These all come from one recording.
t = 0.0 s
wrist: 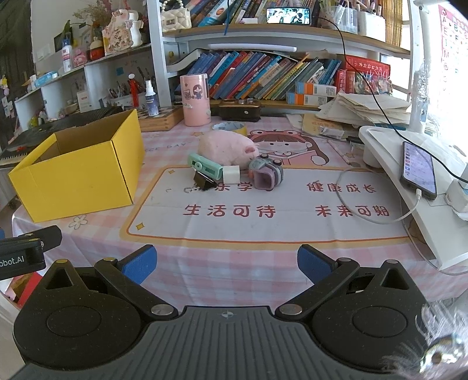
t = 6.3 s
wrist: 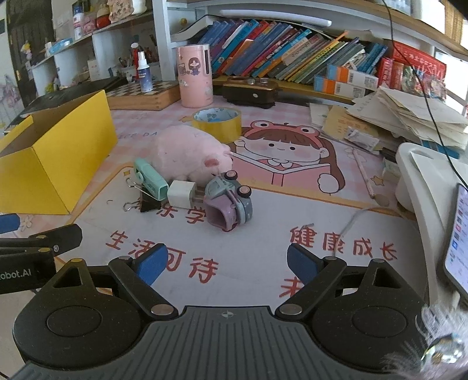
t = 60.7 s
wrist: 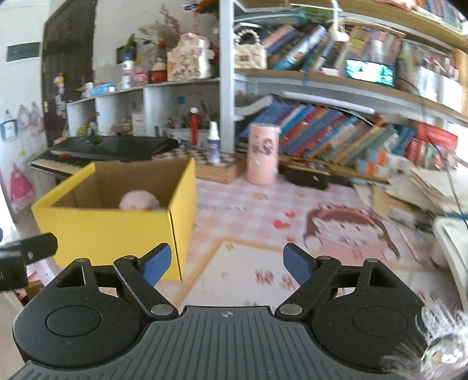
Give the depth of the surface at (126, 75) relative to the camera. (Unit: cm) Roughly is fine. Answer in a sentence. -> In camera coordinates, the surface at (126, 75) has a depth of 86 cm.
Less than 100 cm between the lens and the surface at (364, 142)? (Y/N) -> Y
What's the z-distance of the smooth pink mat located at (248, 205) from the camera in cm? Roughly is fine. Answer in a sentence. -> Measured from the camera, the smooth pink mat located at (248, 205) is 50 cm away.
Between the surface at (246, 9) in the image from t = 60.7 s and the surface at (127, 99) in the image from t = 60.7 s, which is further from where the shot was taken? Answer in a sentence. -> Ranking the surface at (127, 99) in the image from t = 60.7 s and the surface at (246, 9) in the image from t = 60.7 s by depth, the farther comes out as the surface at (127, 99) in the image from t = 60.7 s.
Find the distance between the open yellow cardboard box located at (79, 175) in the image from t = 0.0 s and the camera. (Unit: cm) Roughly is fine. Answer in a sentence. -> The distance between the lens and the open yellow cardboard box located at (79, 175) in the image from t = 0.0 s is 29 cm.
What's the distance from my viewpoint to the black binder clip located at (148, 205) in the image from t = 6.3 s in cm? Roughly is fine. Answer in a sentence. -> Measured from the camera, the black binder clip located at (148, 205) in the image from t = 6.3 s is 25 cm away.
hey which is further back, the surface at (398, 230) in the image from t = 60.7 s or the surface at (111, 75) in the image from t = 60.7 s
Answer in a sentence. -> Looking at the surface at (398, 230) in the image from t = 60.7 s and the surface at (111, 75) in the image from t = 60.7 s, the one further back is the surface at (111, 75) in the image from t = 60.7 s.
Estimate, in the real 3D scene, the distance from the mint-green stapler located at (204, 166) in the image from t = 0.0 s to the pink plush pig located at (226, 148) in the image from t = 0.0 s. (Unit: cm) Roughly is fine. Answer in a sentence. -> Between the mint-green stapler located at (204, 166) in the image from t = 0.0 s and the pink plush pig located at (226, 148) in the image from t = 0.0 s, the distance is 5 cm.
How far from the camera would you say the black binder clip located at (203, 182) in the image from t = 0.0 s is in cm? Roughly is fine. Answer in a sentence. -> The depth of the black binder clip located at (203, 182) in the image from t = 0.0 s is 36 cm.
